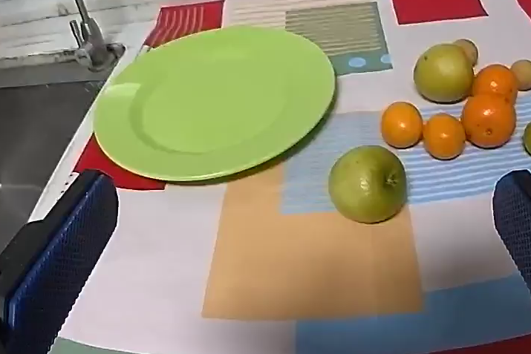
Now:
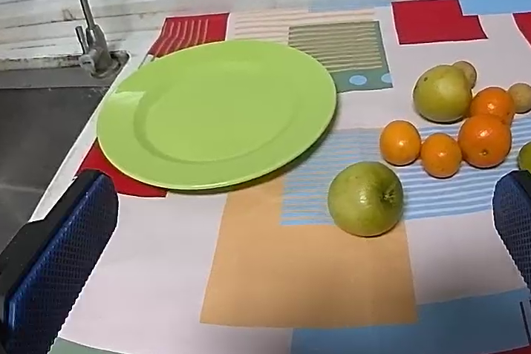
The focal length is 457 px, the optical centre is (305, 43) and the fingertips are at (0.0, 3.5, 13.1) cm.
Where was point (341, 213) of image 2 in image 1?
[343, 199]
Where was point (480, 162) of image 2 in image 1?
[485, 142]
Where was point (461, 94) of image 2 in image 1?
[463, 73]
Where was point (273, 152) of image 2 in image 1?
[272, 140]
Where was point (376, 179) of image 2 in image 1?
[377, 164]
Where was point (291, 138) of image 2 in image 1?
[289, 124]
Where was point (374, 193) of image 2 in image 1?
[375, 178]
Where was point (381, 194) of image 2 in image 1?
[382, 178]
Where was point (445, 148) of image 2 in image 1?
[448, 129]
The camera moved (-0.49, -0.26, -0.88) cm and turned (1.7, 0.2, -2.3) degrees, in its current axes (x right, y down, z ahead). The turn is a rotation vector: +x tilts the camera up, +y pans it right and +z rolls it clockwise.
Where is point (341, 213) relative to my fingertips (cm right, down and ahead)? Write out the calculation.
Same point in image 1: (343, 199)
Lens distortion: small
With the camera's turn undone = (343, 199) rotated by (-1.7, -0.2, 2.3) degrees = (335, 216)
Shift in x = 335 - 341 = -6 px, too small to triangulate
Depth ≈ 27.3 cm
Right of the camera ≈ 2.3 cm
Down from the camera ≈ 10.7 cm
Offset = (right, down, depth) - fingertips = (2.3, 10.7, 27.3) - (0.0, 3.5, 13.1) = (2.3, 7.2, 14.2) cm
If I closed now, would that point be between the fingertips? no
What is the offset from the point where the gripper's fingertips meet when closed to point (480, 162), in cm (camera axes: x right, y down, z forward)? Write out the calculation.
Same point in image 1: (485, 142)
Lens distortion: too large to triangulate
Depth ≈ 31.8 cm
Right of the camera ≈ 13.2 cm
Down from the camera ≈ 9.0 cm
Offset = (right, down, depth) - fingertips = (13.2, 9.0, 31.8) - (0.0, 3.5, 13.1) = (13.2, 5.5, 18.7) cm
If I closed now, would that point be between the fingertips? no
